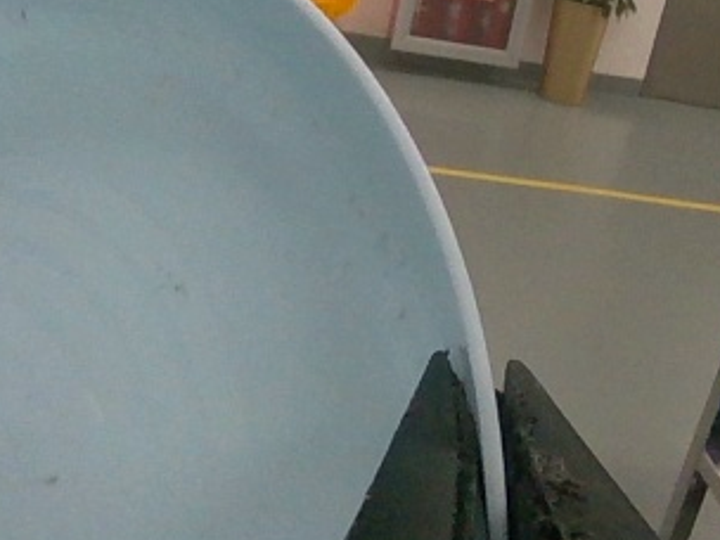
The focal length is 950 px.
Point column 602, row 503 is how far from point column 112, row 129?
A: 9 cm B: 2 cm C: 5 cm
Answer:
A
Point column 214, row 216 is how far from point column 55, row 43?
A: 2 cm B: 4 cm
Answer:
B
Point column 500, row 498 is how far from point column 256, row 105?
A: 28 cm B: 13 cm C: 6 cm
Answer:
C
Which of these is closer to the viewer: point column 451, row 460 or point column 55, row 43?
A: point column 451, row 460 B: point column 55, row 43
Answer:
A
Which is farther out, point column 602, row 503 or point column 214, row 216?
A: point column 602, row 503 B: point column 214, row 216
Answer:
B
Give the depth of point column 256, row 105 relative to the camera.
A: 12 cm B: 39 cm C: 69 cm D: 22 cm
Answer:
A
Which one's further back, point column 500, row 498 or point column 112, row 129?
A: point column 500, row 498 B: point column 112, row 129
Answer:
B
